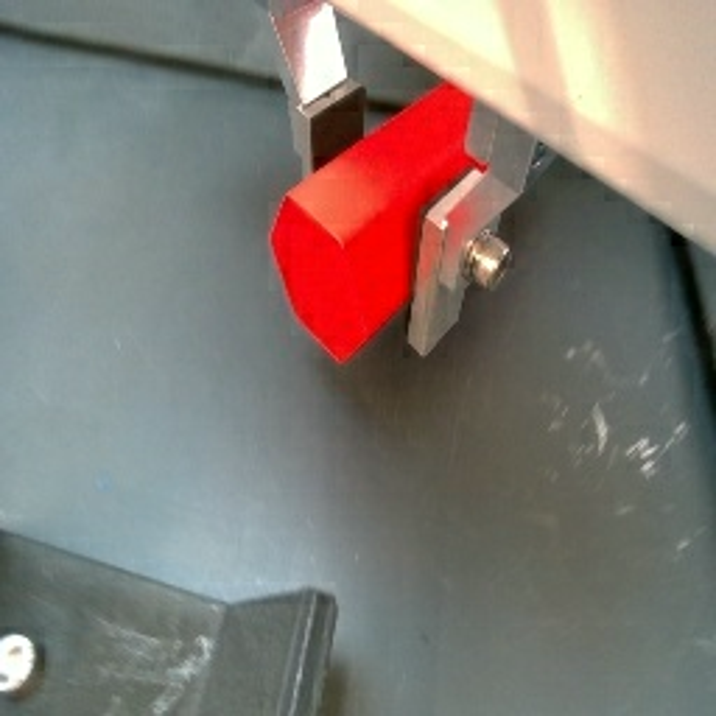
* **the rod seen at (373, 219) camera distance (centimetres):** 11.3
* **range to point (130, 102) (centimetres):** 24.5
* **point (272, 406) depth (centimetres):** 15.3
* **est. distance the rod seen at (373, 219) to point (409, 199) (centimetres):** 1.4
